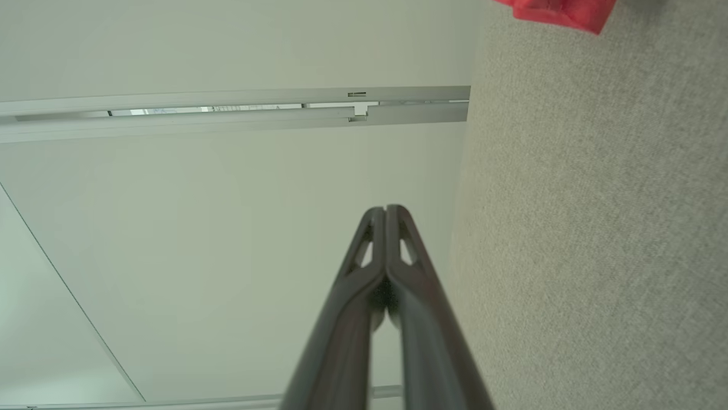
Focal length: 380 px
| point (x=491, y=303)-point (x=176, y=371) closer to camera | point (x=491, y=303) |
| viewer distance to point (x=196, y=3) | 60.0cm |
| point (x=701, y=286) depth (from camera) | 13.6cm |
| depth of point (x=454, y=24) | 64.8cm |
